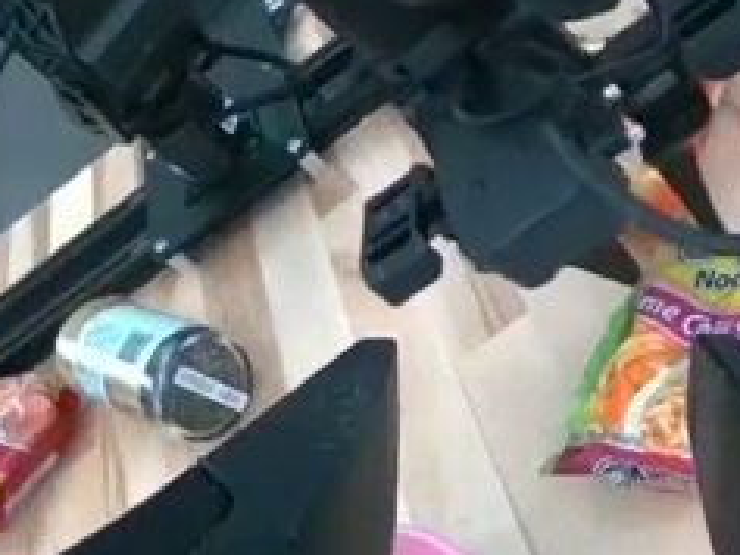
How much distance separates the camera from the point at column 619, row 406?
Approximately 0.359 metres.
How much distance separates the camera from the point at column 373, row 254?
Approximately 0.395 metres.
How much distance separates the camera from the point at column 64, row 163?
Approximately 2.926 metres.
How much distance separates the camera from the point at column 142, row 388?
Approximately 0.525 metres.
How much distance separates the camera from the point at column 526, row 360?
Approximately 0.450 metres.
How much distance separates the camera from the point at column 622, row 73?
Approximately 0.341 metres.
